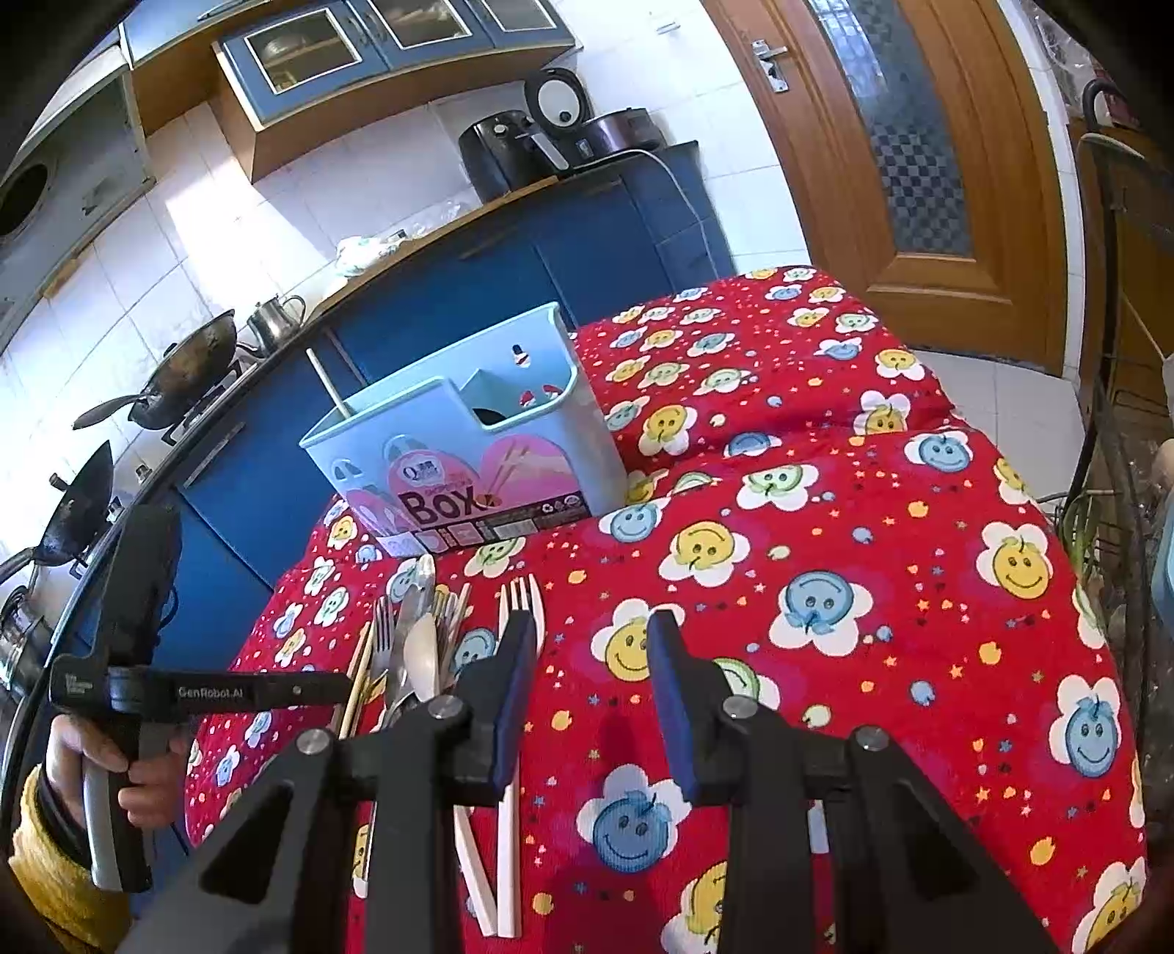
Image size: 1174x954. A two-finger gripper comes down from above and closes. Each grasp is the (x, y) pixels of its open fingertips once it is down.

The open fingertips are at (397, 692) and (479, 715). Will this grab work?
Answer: No

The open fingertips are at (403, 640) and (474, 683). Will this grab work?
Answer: Yes

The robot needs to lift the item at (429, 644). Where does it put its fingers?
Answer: [[395, 663], [467, 679]]

